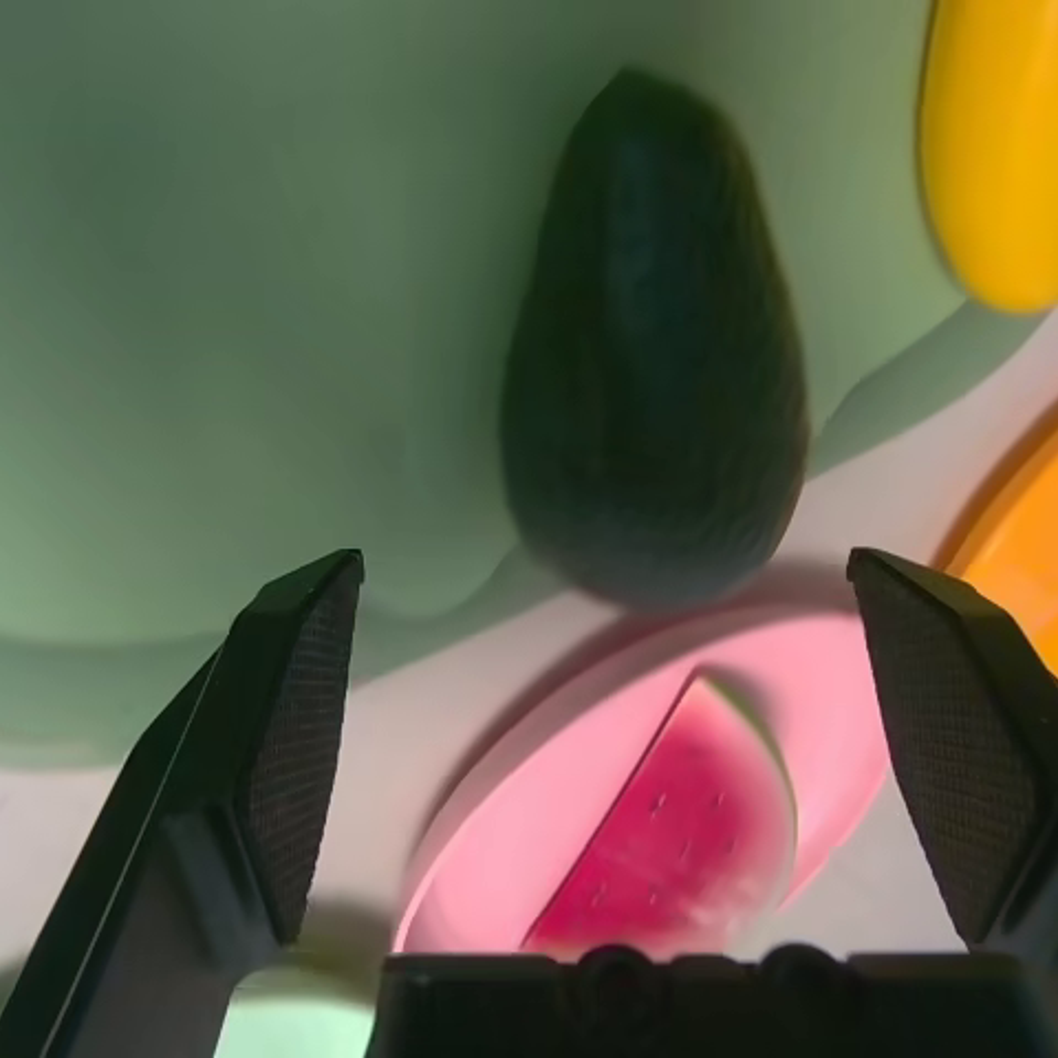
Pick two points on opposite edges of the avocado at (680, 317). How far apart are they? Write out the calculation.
Actual span ≈ 9.0 cm
Opposite edges: (609, 598), (729, 126)
Apparent span = sqrt((729 - 609)^2 + (598 - 126)^2) = 487 px
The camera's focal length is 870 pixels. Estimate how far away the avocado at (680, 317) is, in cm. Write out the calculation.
Distance from the camera = focal length * actual span / apparent span = 870 * 9.0 / 487 = 16.1 cm
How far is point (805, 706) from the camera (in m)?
0.28
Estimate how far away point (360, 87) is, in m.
0.15
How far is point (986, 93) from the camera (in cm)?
18.1
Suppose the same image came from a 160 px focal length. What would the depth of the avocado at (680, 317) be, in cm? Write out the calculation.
Distance from the camera = focal length * actual span / apparent span = 160 * 9.0 / 487 = 3.0 cm
